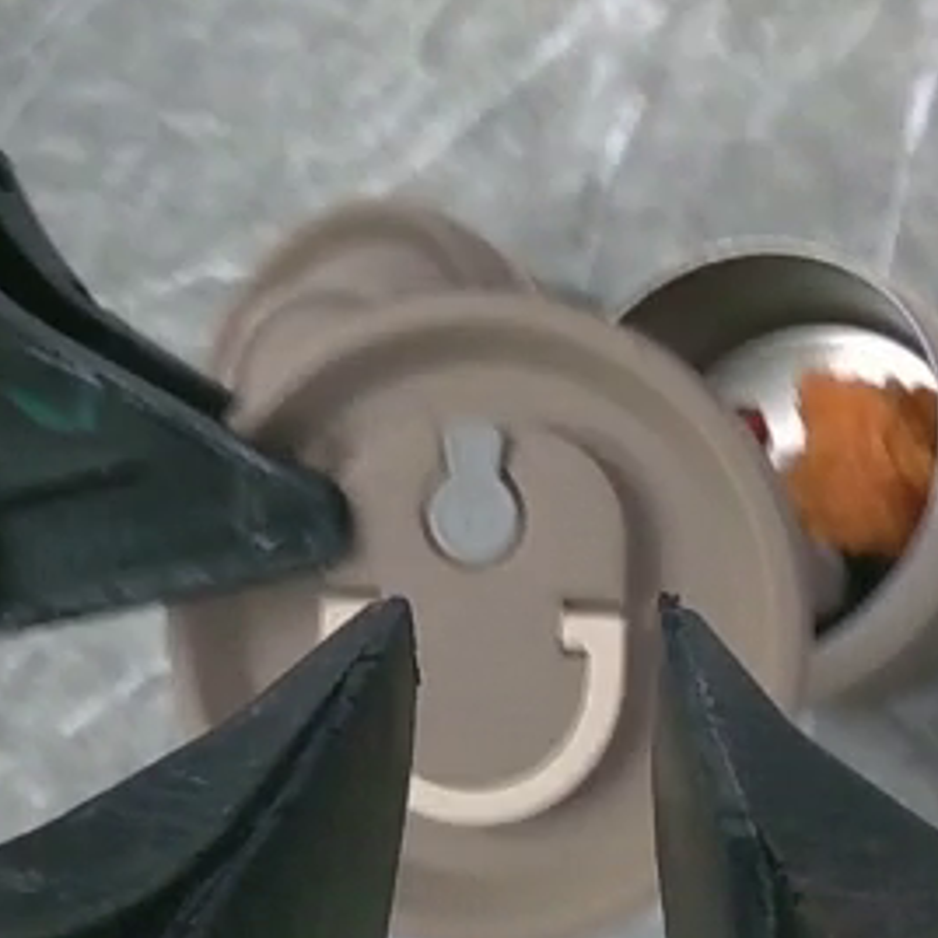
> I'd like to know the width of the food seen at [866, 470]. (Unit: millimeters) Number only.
31
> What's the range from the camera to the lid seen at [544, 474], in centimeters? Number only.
24.2
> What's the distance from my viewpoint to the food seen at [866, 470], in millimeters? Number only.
308
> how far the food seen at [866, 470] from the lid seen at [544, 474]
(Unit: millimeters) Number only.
96
